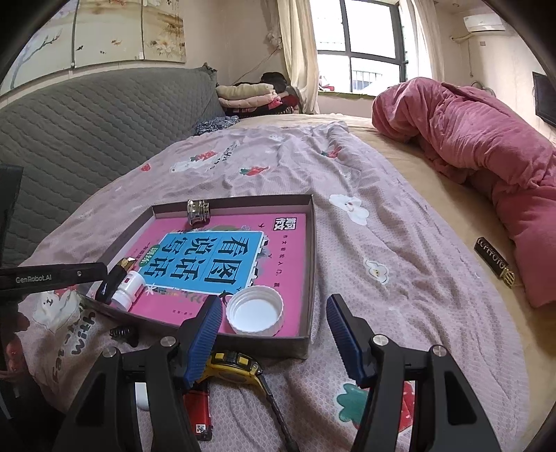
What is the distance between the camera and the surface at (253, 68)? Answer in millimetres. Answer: 2000 millimeters from the camera.
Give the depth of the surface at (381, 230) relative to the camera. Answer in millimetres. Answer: I'd say 286 millimeters.
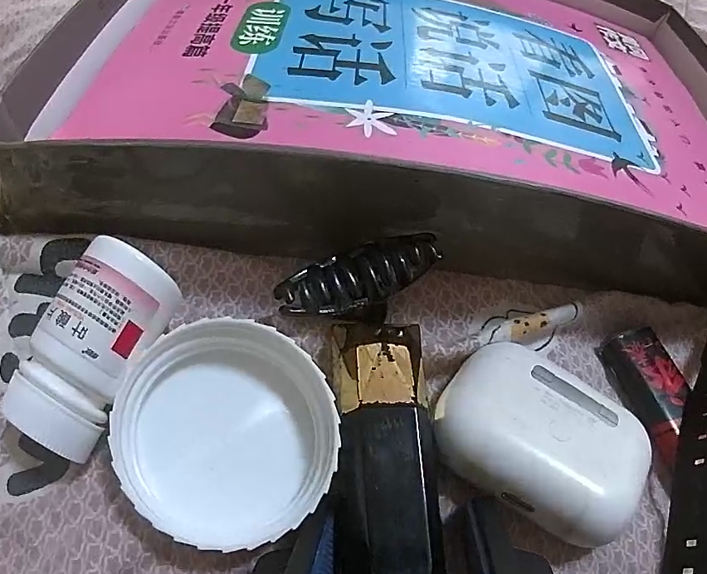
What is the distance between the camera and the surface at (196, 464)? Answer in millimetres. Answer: 103 millimeters from the camera.
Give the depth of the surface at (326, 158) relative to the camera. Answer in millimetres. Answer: I'd say 113 millimeters.
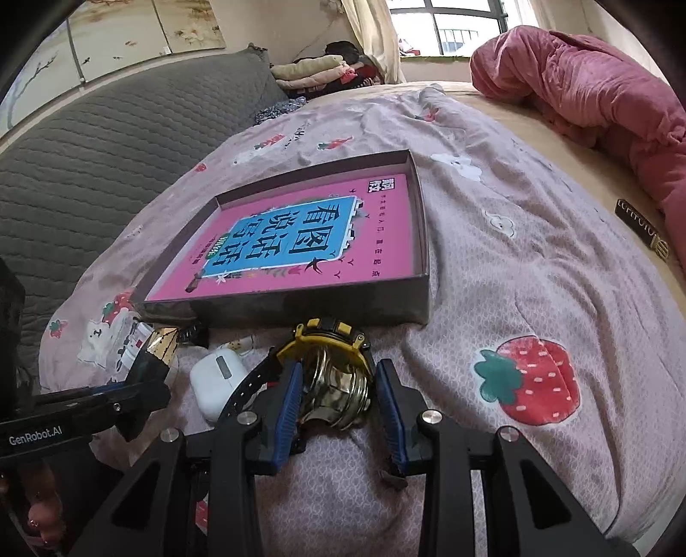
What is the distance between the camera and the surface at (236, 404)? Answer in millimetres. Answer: 136 millimeters from the camera.
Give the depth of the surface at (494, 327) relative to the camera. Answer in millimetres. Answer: I'd say 137 millimeters.
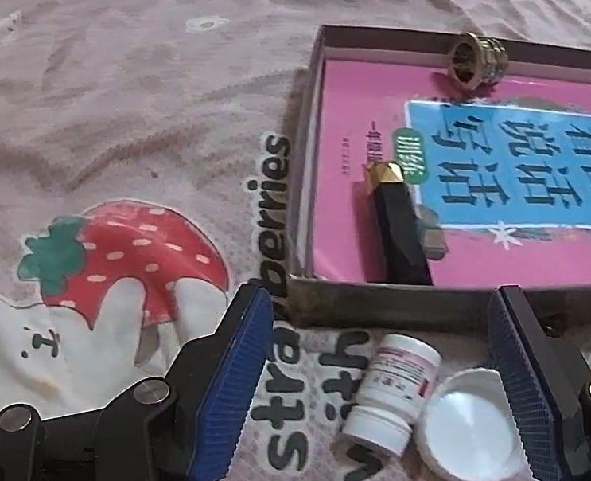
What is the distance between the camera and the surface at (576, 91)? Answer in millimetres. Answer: 336 millimeters from the camera.
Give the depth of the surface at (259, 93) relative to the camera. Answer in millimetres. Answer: I'd say 328 millimeters.
